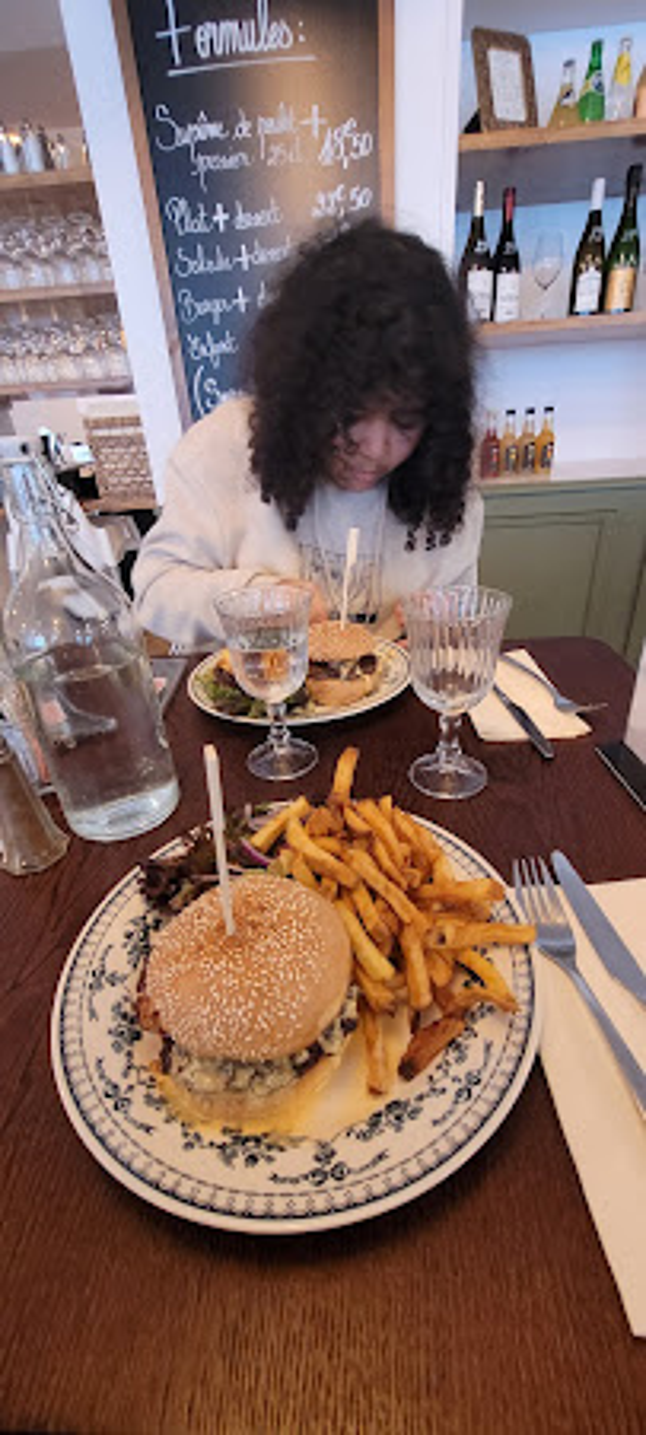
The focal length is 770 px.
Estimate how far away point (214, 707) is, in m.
0.803
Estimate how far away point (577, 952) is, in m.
0.488
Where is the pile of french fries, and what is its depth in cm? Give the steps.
Location: (396, 917)
Endpoints: (326, 800), (463, 1029)
Size in pixels = √((463 − 326)² + (1029 − 800)²) = 267 px
Physical size ≈ 17.0 cm
Distance = focal length × physical size / size in pixels = 770 × 17.0 / 267 = 49.0 cm
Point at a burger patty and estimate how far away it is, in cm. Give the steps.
Location: (256, 1070)
Endpoints: (167, 1073), (354, 1026)
Size in pixels = √((354 − 167)² + (1073 − 1026)²) = 193 px
Physical size ≈ 10.6 cm
Distance = focal length × physical size / size in pixels = 770 × 10.6 / 193 = 42.3 cm
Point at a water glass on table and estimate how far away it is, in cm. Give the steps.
Location: (453, 676)
Endpoints: (443, 797), (459, 590)
Size in pixels = √((459 − 443)² + (797 − 590)²) = 208 px
Physical size ≈ 17.8 cm
Distance = focal length × physical size / size in pixels = 770 × 17.8 / 208 = 65.9 cm
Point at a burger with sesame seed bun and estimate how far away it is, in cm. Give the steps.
Location: (249, 1000)
Endpoints: (202, 1121), (291, 882)
Size in pixels = √((291 − 202)² + (1121 − 882)²) = 255 px
Physical size ≈ 13.9 cm
Distance = focal length × physical size / size in pixels = 770 × 13.9 / 255 = 42.0 cm
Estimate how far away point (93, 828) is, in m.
0.631
